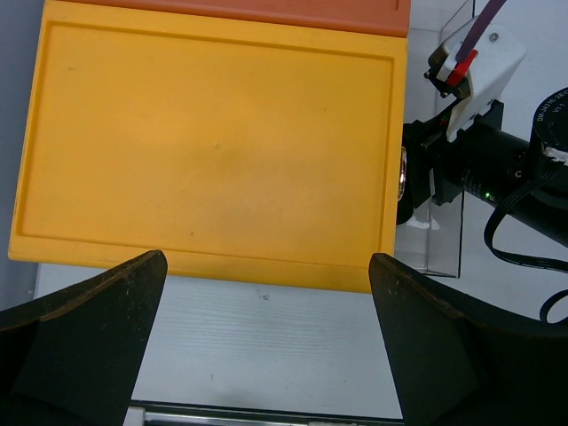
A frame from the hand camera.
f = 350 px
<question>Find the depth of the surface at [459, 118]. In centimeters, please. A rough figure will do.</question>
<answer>It's roughly 26 cm from the lens.</answer>
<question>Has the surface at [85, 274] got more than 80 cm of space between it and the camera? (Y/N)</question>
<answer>N</answer>
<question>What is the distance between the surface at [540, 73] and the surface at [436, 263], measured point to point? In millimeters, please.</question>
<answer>294 mm</answer>
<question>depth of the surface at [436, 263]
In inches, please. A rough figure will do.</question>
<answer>Roughly 17 in.</answer>
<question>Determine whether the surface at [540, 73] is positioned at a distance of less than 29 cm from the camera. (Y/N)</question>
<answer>N</answer>
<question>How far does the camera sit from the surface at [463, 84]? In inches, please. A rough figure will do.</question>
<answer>Roughly 9 in from the viewpoint.</answer>
